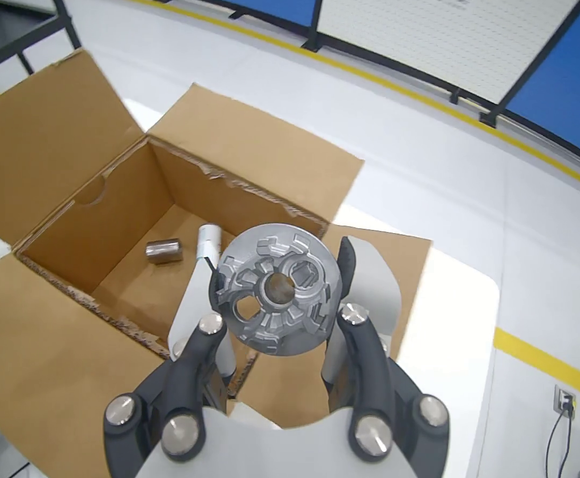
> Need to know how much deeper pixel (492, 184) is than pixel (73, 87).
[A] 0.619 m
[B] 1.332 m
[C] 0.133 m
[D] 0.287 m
[B]
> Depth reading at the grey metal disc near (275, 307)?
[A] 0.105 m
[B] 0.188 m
[A]
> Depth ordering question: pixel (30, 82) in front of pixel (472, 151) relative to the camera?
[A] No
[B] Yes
[B]
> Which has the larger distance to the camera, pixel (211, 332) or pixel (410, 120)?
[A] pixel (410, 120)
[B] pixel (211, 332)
[A]
